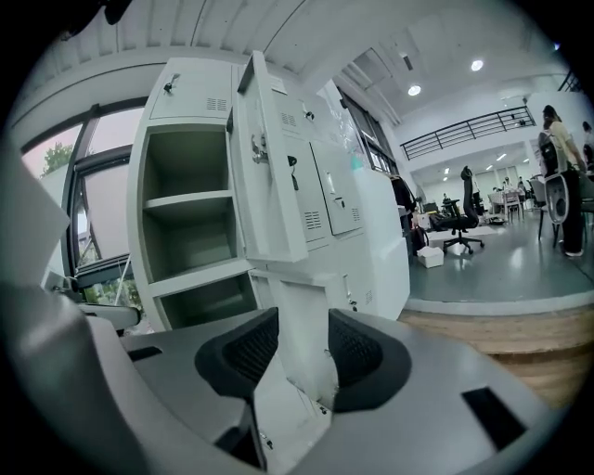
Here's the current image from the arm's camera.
Query: Next, the distance between the surface at <245, 147> and the surface at <325, 237>.
Result: Somewhere around 41 cm.
Query: Next, the distance between the surface at <375, 251> and the surface at <314, 325>.
Result: Somewhere around 68 cm.
Query: Next, the distance between the surface at <208, 292> and the surface at <421, 168>.
Result: Somewhere around 662 cm.
Query: Out of the surface at <314, 325> and the surface at <283, 185>, which one is the farther away?
Result: the surface at <314, 325>
